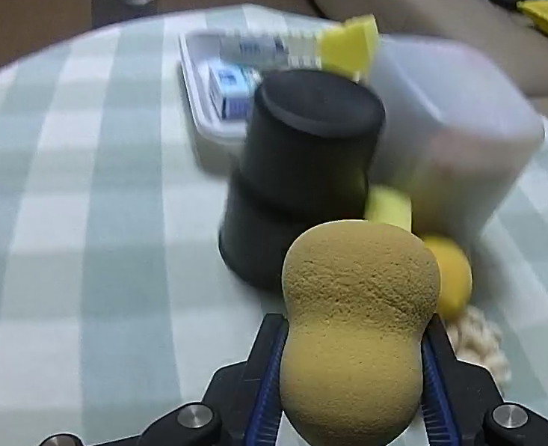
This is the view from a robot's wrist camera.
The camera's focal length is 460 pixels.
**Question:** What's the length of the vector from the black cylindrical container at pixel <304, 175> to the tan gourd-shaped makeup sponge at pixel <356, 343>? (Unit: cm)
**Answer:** roughly 13.4 cm

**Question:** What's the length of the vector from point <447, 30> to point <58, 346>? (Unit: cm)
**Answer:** roughly 106.7 cm

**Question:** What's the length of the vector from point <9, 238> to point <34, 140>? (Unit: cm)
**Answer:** roughly 10.5 cm

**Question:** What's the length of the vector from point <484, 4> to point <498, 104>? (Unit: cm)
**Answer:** roughly 111.9 cm

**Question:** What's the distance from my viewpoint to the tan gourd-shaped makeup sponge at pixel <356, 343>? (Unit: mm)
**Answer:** roughly 94 mm

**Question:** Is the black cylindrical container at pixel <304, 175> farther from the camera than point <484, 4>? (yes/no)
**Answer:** no

